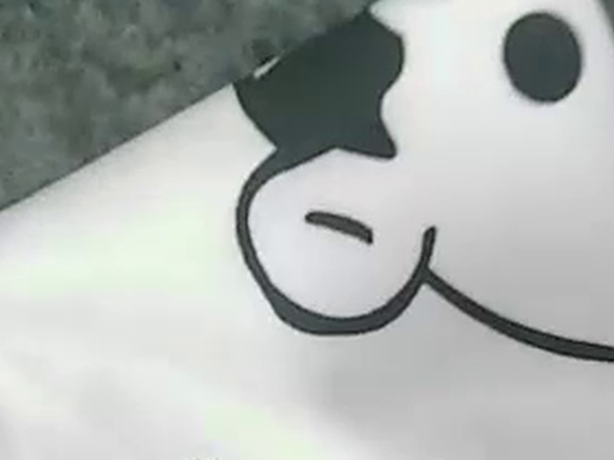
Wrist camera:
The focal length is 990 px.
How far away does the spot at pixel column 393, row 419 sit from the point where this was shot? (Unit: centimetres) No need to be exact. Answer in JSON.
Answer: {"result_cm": 16}
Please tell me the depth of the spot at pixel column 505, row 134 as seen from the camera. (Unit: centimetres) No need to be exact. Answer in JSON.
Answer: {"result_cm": 15}
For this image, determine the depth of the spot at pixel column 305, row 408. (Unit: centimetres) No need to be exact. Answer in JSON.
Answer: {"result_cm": 16}
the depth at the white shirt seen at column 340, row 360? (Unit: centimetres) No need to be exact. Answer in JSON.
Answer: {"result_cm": 16}
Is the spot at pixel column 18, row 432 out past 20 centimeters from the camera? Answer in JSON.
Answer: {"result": false}
